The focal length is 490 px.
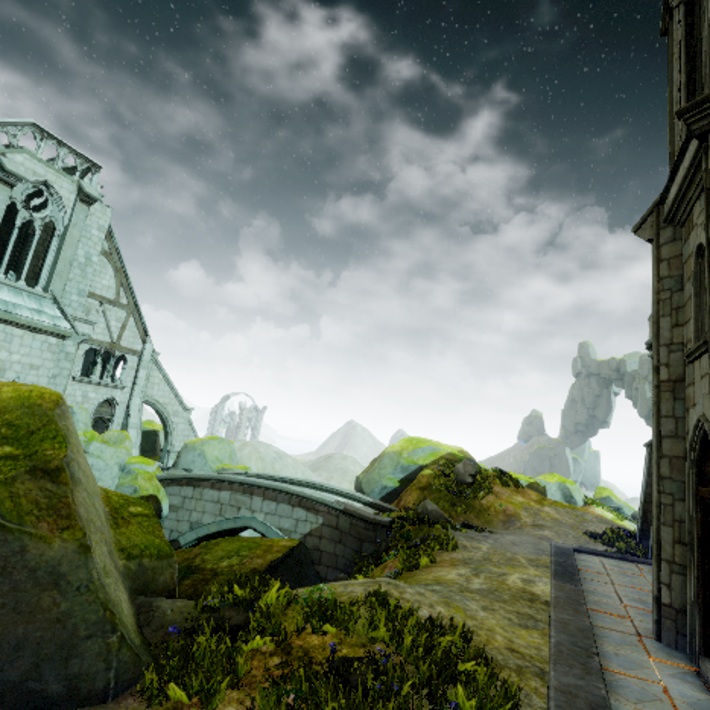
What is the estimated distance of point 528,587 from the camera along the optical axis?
40.8 feet

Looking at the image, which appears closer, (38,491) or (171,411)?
(38,491)

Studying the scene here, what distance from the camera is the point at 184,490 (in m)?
22.8

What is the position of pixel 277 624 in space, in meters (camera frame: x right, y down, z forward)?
(-1.04, 3.69, 7.17)

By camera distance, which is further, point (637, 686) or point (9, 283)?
point (9, 283)

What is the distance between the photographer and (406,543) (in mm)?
17298

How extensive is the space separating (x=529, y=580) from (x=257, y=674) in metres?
9.19

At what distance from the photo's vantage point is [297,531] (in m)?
20.4

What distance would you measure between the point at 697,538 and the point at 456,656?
190 inches

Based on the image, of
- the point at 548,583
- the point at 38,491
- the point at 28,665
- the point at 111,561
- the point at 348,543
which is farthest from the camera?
the point at 348,543

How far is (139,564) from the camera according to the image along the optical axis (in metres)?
8.39

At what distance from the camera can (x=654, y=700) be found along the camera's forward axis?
6777mm

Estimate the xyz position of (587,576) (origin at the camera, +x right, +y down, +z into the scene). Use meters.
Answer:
(6.51, 6.10, 13.69)

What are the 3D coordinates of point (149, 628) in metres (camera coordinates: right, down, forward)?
(-2.88, 3.85, 7.47)

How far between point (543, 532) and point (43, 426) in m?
18.5

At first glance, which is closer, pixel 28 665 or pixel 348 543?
pixel 28 665

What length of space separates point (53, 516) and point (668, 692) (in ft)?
28.9

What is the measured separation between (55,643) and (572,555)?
14.7 meters

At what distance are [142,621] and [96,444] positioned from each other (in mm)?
16941

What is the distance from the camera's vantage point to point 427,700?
6.15m

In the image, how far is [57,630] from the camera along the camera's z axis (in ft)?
20.1

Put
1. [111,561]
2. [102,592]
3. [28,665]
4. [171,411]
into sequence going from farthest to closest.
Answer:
[171,411] > [111,561] > [102,592] > [28,665]

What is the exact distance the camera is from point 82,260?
83.9 feet
